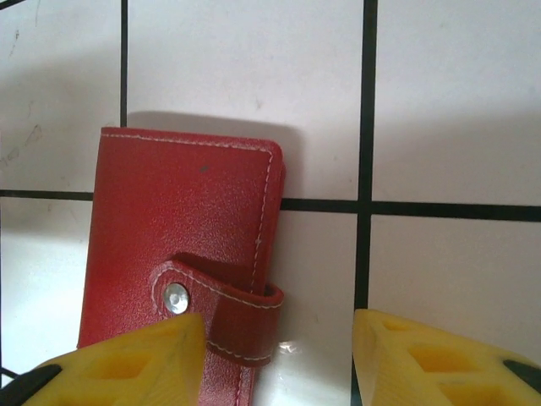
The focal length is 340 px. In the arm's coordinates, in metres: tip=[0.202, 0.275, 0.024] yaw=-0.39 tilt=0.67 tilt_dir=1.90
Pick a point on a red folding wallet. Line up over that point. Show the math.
Red folding wallet: pixel (187, 207)
Going straight down, the gripper lands at: (298, 315)
Gap right in the image ≈ -0.032 m
Gap up in the image ≈ 0.034 m
Image right, in the arm's axes = (cos(yaw), sin(yaw)) = (cos(-0.39), sin(-0.39)) = (0.925, -0.380)
Image up, in the arm's axes = (-sin(yaw), cos(yaw)) = (0.380, 0.925)
Move = gap right × image right + gap up × image up = -0.032 × (0.925, -0.380) + 0.034 × (0.380, 0.925) = (-0.017, 0.044) m
New position = tip + move = (0.202, 0.275) + (-0.017, 0.044) = (0.185, 0.319) m
Length of the move = √((-0.017)² + 0.044²) = 0.047 m
Lined up to begin with (within 0.02 m)? 0.047 ≥ 0.02, so no
